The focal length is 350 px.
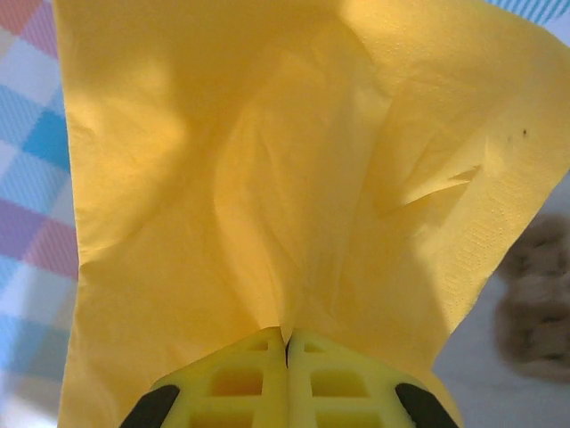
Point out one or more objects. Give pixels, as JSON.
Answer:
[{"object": "thin yellow paper napkin", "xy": [294, 160]}]

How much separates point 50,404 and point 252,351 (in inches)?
29.93

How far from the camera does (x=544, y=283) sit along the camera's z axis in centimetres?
44.1

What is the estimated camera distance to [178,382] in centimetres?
6.5

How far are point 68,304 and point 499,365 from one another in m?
0.72

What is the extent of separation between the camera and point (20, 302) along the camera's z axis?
2.000 ft

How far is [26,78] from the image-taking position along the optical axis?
613mm

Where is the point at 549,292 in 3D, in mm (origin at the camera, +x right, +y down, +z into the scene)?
(335, 97, 432)

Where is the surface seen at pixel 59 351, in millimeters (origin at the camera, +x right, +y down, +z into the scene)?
(-408, 251, 638)

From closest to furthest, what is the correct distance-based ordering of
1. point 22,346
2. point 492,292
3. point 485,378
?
point 485,378, point 492,292, point 22,346

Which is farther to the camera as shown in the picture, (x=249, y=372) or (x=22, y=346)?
(x=22, y=346)

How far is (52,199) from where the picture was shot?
63.3 centimetres

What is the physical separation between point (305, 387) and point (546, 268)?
1.824 ft

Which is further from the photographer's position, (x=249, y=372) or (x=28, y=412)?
(x=28, y=412)

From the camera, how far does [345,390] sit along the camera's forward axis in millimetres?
71

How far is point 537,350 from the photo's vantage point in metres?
0.45

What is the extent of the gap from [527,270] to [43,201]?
80.1 centimetres

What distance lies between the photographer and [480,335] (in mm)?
530
